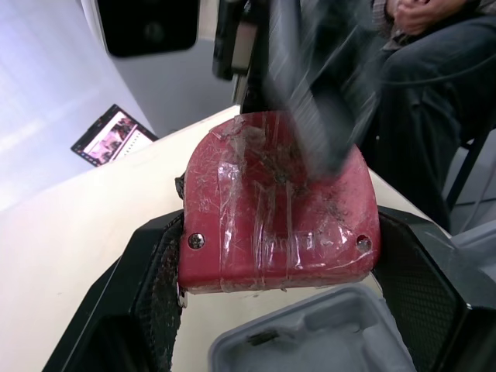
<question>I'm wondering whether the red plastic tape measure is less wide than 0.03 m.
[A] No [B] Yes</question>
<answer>A</answer>
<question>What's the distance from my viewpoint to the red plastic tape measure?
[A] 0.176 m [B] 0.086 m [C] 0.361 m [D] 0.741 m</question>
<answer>B</answer>
